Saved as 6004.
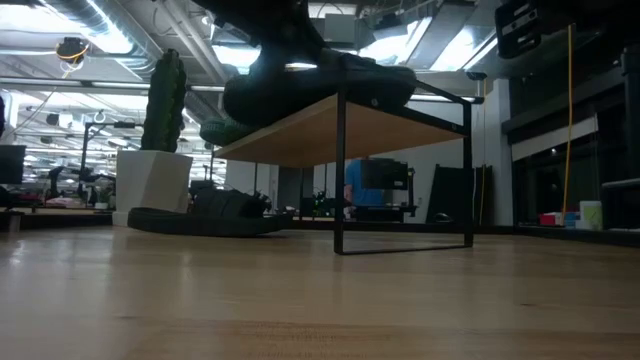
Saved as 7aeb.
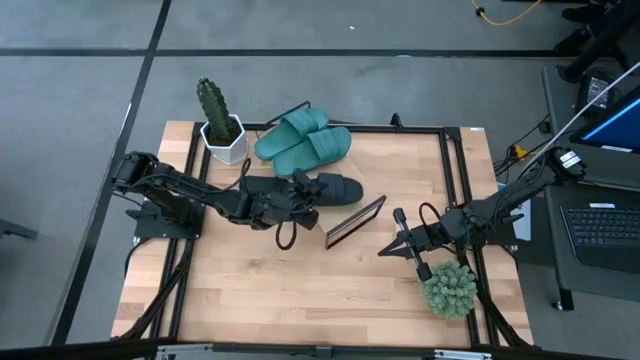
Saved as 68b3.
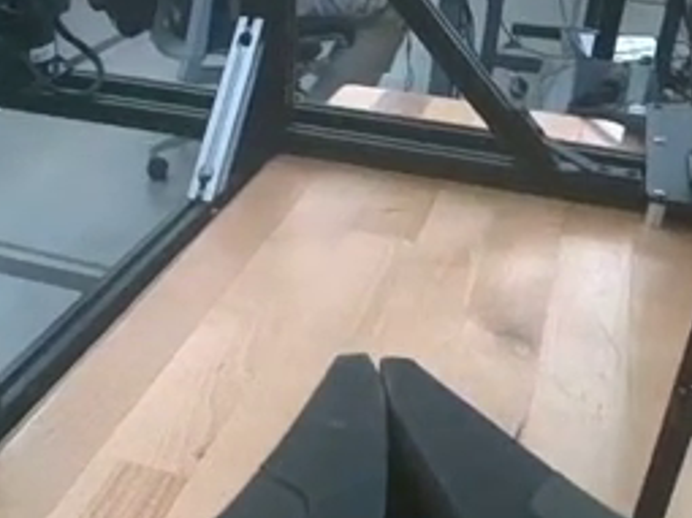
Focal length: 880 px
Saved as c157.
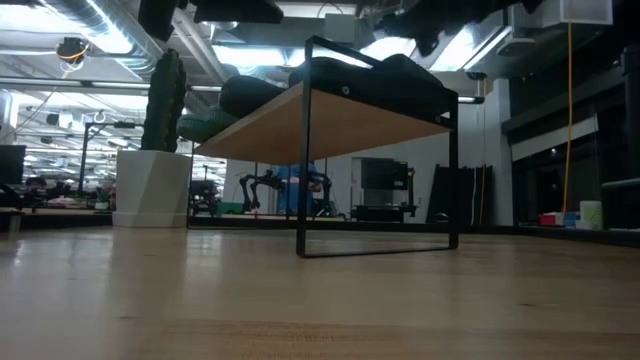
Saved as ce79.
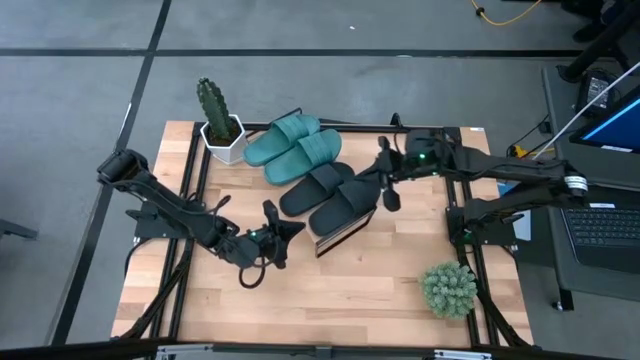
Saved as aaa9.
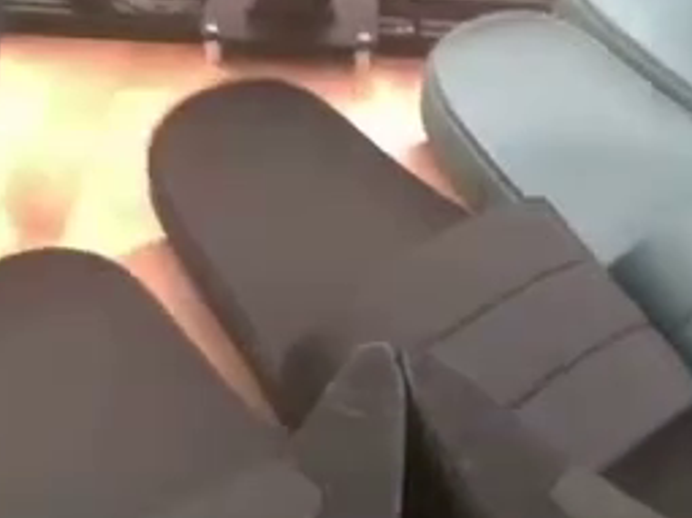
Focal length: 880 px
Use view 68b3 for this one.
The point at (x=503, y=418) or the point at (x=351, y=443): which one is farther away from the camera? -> The point at (x=503, y=418)
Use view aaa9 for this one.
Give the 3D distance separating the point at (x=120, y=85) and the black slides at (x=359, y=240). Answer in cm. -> 39.4 centimeters
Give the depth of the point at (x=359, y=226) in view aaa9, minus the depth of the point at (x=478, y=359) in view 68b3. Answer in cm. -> -22.6 centimeters
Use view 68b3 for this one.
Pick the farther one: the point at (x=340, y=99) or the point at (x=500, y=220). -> The point at (x=340, y=99)
